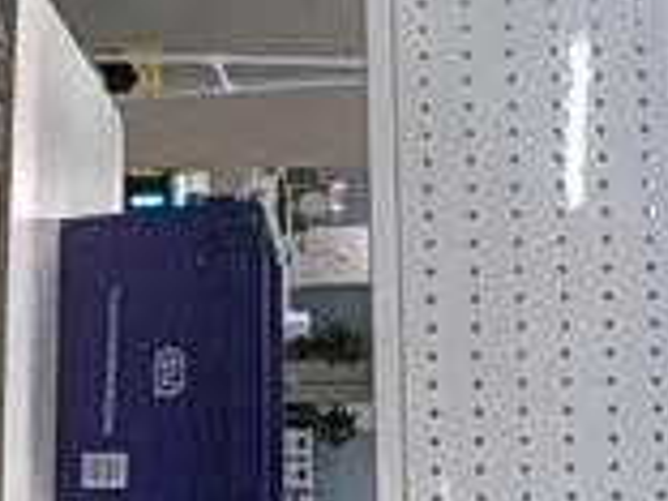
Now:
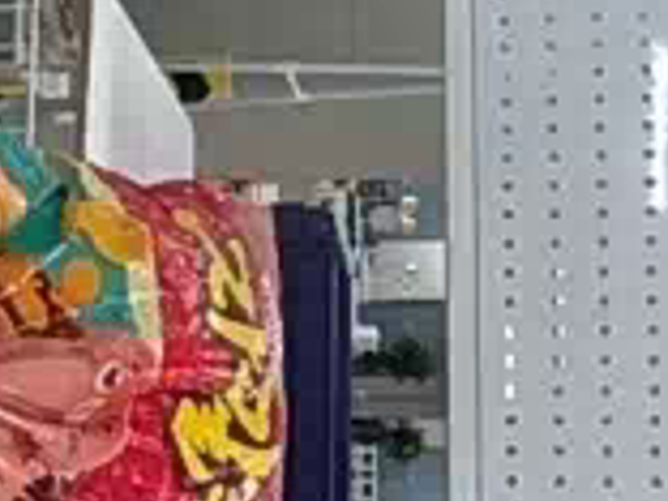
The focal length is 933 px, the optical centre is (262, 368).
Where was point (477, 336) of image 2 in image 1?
[401, 327]
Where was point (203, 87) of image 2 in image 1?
[131, 78]
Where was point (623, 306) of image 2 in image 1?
[537, 298]
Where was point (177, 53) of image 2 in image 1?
[104, 42]
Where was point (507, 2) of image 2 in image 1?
[424, 5]
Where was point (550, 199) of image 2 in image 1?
[467, 196]
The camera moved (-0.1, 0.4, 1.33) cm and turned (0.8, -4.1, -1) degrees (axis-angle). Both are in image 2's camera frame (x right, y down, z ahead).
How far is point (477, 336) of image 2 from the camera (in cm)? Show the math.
In image 1: (401, 327)
Lens distortion: small
Without the rotation = (401, 327) rotated by (-0.8, 4.1, 1) degrees = (471, 343)
Parallax in y = 343 - 336 = 7 px, too small to triangulate
Depth by eye ≈ 50.2 cm
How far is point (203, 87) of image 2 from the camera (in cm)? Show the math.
In image 1: (131, 78)
Lens distortion: small
Without the rotation = (131, 78) rotated by (-0.8, 4.1, 1) degrees = (204, 93)
Parallax in y = 93 - 87 = 6 px, too small to triangulate
Depth by eye ≈ 225.8 cm
